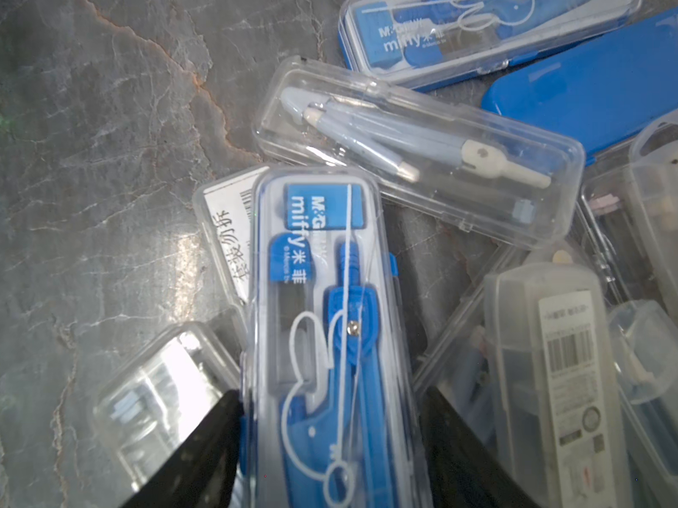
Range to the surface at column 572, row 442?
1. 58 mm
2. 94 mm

2

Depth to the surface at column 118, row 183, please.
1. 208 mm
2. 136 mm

2

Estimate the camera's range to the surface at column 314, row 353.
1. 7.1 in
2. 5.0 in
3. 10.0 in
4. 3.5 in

4

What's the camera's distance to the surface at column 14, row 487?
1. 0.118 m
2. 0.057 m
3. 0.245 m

1

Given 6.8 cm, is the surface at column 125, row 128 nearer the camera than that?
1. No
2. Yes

1

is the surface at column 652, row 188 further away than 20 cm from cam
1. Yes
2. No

2

